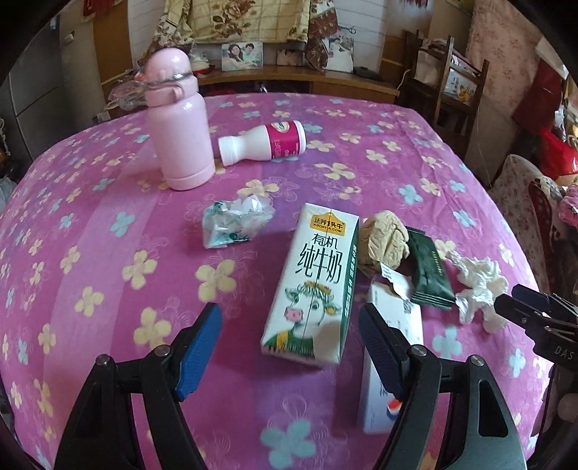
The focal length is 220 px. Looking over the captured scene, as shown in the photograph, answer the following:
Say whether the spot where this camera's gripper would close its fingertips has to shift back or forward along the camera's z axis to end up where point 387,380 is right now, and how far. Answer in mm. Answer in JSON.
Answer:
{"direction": "back", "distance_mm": 60}

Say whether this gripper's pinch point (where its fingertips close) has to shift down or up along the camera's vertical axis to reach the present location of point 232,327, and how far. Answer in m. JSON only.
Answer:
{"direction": "down", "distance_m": 0.024}

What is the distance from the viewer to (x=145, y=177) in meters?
0.261

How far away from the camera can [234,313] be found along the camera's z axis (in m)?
0.161

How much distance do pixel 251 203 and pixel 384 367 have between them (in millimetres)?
162

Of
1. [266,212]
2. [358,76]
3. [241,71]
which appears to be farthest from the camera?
[358,76]

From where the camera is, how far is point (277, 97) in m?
0.475

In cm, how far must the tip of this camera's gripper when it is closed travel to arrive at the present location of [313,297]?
1.6

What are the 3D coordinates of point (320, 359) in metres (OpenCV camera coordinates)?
(0.018, 0.062, 0.113)

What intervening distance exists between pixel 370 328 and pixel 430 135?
561 millimetres

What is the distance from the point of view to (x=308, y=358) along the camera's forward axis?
0.115 meters

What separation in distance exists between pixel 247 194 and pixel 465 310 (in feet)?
0.841

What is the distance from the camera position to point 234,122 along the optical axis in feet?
1.206

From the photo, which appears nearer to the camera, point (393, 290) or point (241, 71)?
point (393, 290)

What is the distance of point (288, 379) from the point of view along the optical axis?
0.134 meters

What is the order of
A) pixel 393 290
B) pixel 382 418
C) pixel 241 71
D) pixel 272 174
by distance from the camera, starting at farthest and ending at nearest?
pixel 241 71, pixel 272 174, pixel 393 290, pixel 382 418

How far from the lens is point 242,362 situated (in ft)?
0.458

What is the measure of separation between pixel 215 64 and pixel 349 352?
1550mm

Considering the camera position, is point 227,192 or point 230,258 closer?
point 230,258

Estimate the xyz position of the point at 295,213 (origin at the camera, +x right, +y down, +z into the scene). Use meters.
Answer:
(0.007, -0.036, 0.225)

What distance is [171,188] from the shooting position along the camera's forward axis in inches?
9.66

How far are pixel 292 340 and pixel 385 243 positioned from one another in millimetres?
100

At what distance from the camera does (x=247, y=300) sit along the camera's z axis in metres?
0.168

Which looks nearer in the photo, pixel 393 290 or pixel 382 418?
pixel 382 418

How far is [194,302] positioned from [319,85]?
1295 mm

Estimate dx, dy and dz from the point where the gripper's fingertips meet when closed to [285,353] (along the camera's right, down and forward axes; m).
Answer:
(-0.002, 0.027, -0.010)

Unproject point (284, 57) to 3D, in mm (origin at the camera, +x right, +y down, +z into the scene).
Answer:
(-24, -1239, 1043)
